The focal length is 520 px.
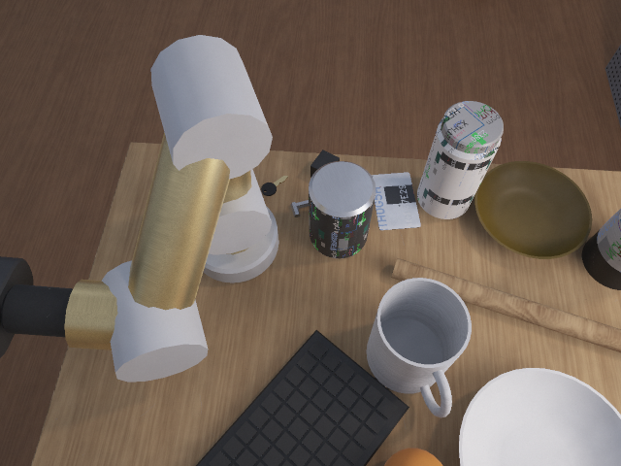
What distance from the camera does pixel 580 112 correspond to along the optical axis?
5.929 feet

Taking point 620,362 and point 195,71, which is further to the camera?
point 620,362

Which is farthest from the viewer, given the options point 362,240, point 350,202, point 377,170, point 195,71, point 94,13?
point 94,13

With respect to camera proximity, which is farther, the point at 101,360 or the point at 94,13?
the point at 94,13

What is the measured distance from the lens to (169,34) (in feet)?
6.584

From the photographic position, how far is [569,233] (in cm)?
64.7

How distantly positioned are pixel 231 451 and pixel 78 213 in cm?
131.0

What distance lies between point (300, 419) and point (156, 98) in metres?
0.346

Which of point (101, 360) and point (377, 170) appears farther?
point (377, 170)

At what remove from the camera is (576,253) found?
2.119 feet

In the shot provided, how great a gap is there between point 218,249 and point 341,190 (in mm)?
147

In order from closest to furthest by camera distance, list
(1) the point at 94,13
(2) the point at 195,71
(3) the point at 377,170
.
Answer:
(2) the point at 195,71, (3) the point at 377,170, (1) the point at 94,13

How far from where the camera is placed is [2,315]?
458 mm

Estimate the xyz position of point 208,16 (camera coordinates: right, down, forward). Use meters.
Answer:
(-0.407, -0.862, 2.056)

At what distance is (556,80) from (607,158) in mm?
364

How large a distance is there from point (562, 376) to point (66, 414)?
527 millimetres

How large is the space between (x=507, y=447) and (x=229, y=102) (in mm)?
441

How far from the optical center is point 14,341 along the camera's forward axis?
143.0 centimetres

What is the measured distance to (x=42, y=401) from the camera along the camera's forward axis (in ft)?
4.438

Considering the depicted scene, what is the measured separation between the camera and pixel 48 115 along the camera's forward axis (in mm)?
1817

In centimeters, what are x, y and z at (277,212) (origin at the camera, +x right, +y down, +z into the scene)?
(-4.3, -2.7, 67.8)

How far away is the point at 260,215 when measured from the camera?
52.8cm

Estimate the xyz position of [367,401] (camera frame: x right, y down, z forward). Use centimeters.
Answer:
(6.0, 17.8, 54.7)
